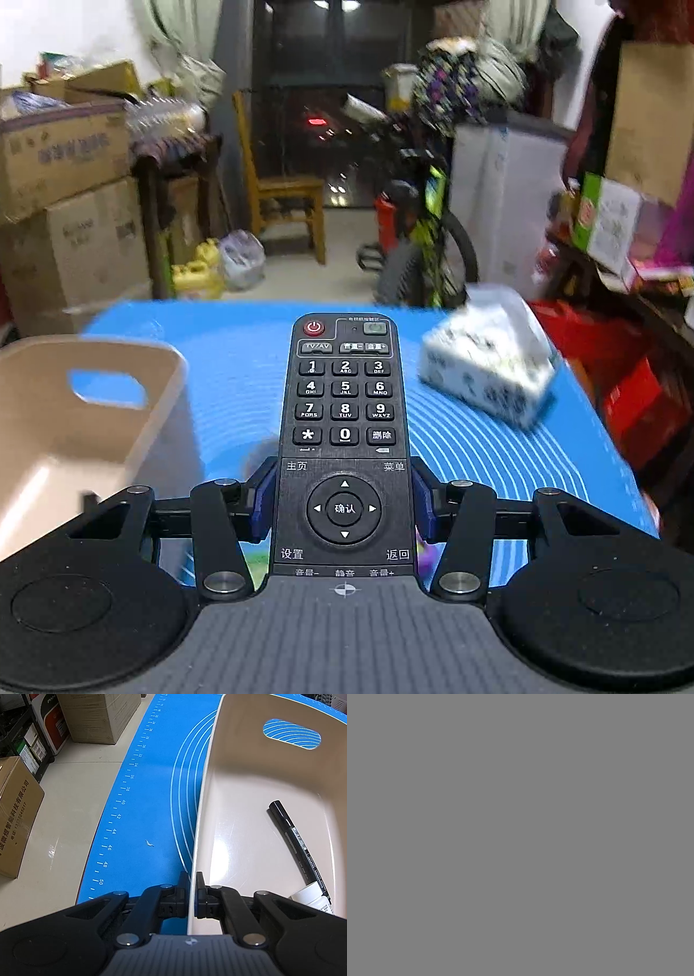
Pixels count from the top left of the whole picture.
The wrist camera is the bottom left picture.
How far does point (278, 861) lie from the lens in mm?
234

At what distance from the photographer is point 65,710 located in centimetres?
77.7

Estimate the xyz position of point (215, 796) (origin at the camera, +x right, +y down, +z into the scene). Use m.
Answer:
(0.052, -0.048, 0.267)

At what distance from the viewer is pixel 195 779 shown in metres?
0.288

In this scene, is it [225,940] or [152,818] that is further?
[152,818]

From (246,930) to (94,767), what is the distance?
0.966 m

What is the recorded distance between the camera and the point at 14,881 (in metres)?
0.672

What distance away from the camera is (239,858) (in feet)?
0.774

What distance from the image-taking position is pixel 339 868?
0.221 meters

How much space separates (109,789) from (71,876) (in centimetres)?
37.4

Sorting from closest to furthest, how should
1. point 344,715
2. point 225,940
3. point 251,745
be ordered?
1. point 225,940
2. point 251,745
3. point 344,715

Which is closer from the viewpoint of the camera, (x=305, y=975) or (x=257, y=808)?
(x=305, y=975)

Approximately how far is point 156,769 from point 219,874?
6.66 inches

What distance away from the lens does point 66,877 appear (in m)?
0.686

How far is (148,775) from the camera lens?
0.292 m

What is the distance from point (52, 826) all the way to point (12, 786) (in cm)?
23.7

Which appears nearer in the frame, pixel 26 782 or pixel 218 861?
pixel 218 861

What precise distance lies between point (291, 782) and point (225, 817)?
123mm

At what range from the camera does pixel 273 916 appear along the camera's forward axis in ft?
0.223

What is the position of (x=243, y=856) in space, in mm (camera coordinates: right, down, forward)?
(80, 25, 237)

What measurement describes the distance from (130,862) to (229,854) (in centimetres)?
11.1

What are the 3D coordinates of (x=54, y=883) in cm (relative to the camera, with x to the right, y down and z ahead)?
(-42.7, 17.6, 67.5)

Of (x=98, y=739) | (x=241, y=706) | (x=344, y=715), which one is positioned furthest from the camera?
(x=98, y=739)
